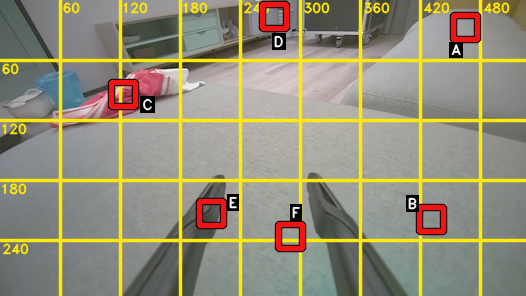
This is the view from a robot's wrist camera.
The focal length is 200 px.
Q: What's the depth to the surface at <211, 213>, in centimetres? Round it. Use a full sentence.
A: The depth of the surface at <211, 213> is 9 centimeters.
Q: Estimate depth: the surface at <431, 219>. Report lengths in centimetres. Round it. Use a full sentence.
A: In camera coordinates, the surface at <431, 219> has a depth of 14 centimeters.
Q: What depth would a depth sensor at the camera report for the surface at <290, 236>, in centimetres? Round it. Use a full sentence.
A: The surface at <290, 236> is at a depth of 14 centimeters.
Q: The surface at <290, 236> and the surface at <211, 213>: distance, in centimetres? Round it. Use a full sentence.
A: The direct distance between the surface at <290, 236> and the surface at <211, 213> works out to 7 centimeters.
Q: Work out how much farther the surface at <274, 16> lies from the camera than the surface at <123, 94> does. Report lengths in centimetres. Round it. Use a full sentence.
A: The depth offset of the surface at <274, 16> relative to the surface at <123, 94> is 218 centimeters.
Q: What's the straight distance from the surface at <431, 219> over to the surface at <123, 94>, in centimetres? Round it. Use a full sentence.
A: Measured point to point, the surface at <431, 219> and the surface at <123, 94> are 46 centimeters apart.
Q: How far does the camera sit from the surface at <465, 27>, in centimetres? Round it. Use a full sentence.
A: Relative to the camera, the surface at <465, 27> sits at a depth of 82 centimeters.
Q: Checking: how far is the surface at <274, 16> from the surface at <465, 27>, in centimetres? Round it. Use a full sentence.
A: The segment joining the surface at <274, 16> and the surface at <465, 27> has a length of 227 centimeters.
